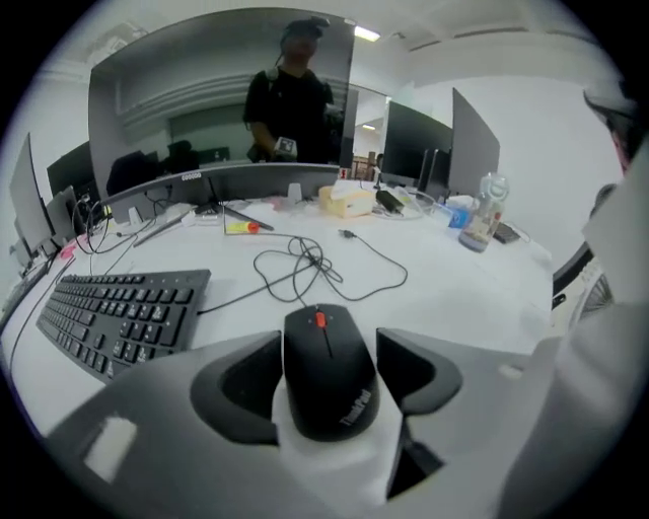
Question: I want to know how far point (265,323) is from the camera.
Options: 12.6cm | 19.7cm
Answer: 12.6cm

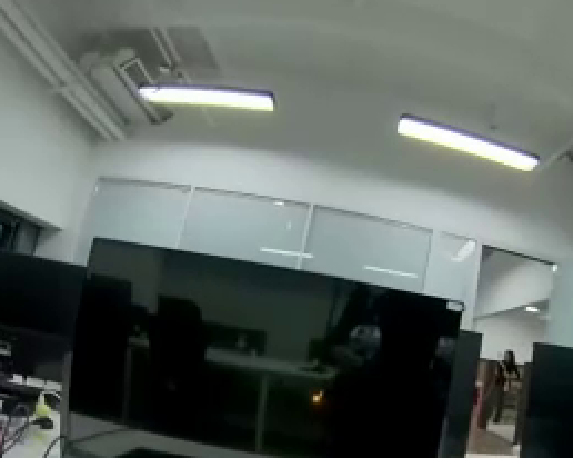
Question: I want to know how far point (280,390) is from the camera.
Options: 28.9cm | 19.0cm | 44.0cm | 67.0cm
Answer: 44.0cm

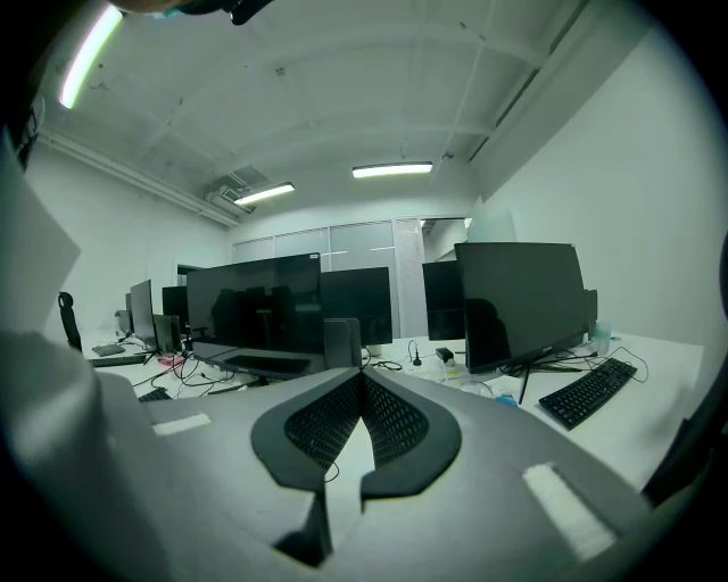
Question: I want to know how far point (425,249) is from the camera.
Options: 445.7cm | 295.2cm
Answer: 295.2cm

